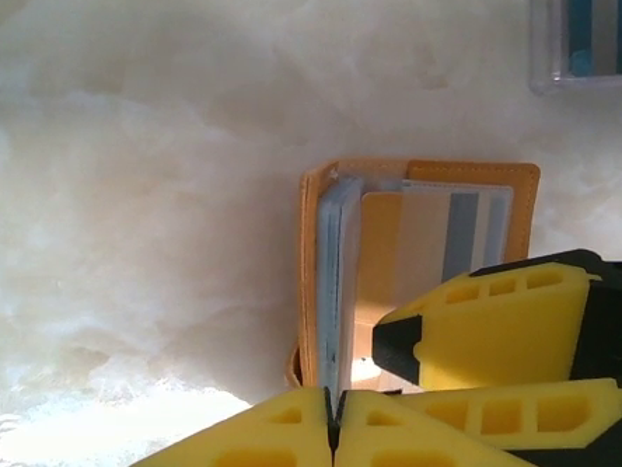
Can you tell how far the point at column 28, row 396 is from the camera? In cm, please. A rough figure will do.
about 16 cm

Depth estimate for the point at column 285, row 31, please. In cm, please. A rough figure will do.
about 17 cm

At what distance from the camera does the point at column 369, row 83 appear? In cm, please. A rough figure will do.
about 18 cm

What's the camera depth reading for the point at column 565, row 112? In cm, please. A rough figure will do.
about 22 cm

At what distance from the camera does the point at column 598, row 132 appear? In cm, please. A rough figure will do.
about 23 cm

